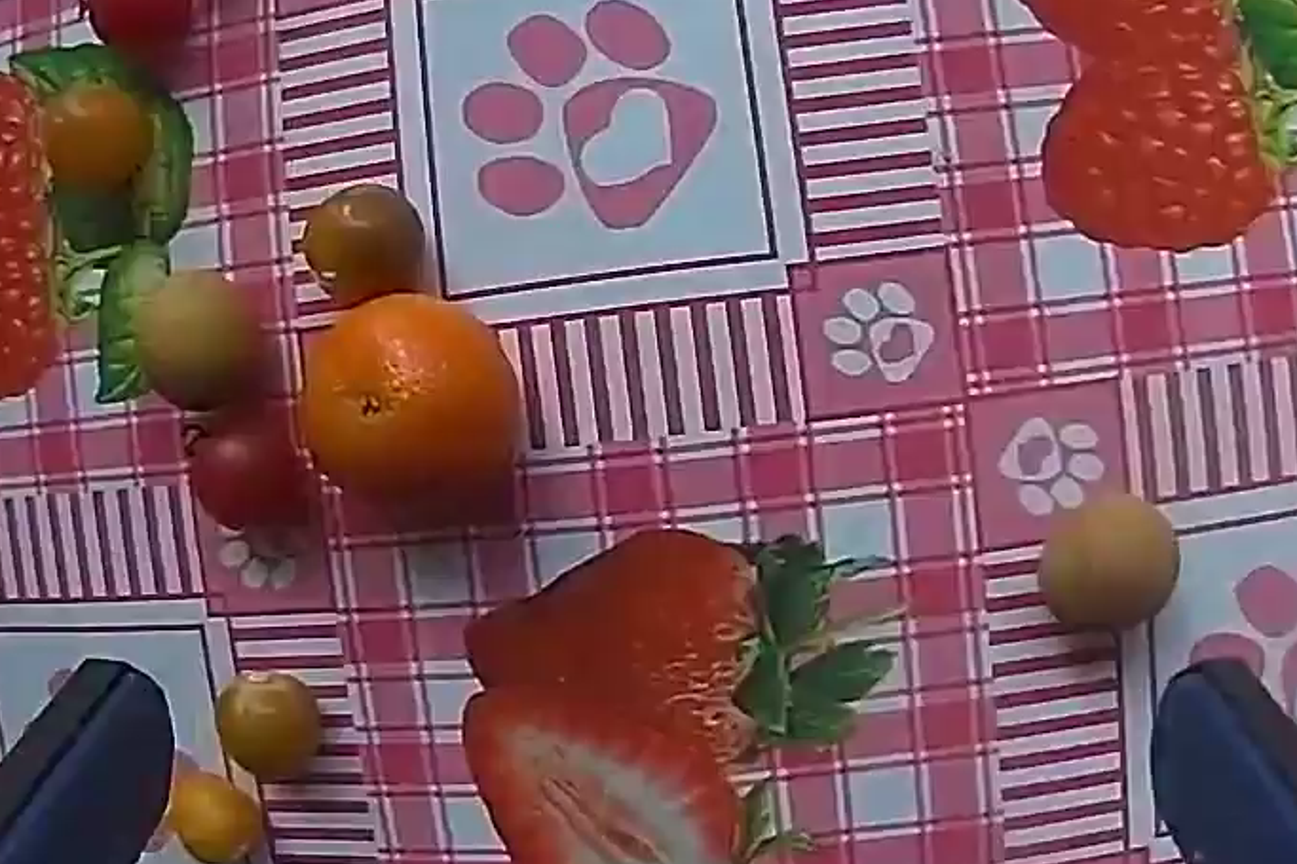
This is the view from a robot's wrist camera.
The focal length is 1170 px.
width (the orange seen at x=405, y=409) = 1.5 inches
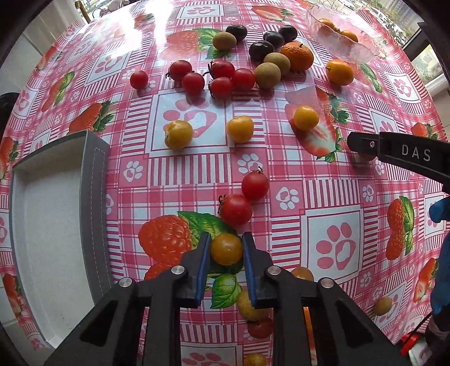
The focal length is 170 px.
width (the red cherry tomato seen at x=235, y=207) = 0.9 inches
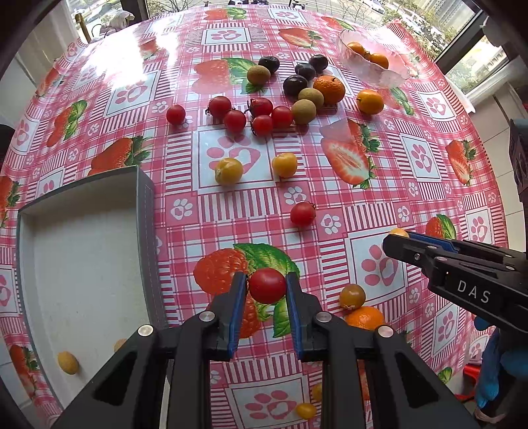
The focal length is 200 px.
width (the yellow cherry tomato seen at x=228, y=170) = 0.9 inches
